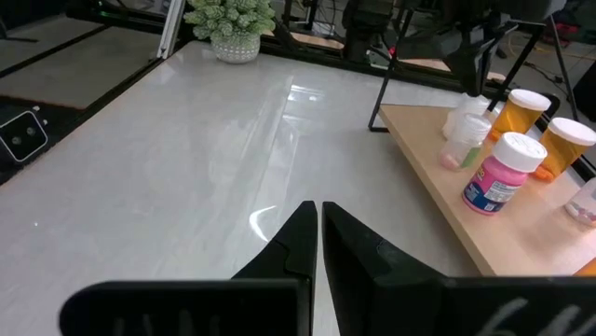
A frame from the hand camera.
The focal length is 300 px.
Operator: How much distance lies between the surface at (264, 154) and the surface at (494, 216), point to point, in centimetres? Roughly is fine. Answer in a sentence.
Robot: The surface at (494, 216) lies at a distance from the surface at (264, 154) of about 27cm.
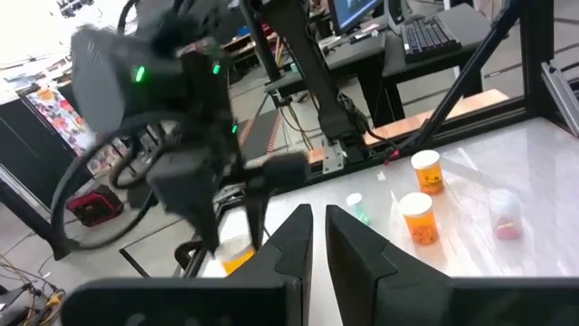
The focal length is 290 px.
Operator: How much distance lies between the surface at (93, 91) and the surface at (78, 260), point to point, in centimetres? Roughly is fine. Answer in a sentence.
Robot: The surface at (78, 260) lies at a distance from the surface at (93, 91) of about 344cm.
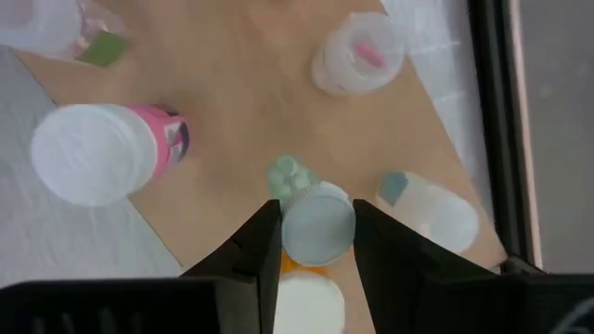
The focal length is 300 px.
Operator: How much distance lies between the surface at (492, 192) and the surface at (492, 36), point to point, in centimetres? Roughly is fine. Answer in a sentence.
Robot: The surface at (492, 36) lies at a distance from the surface at (492, 192) of about 13cm.
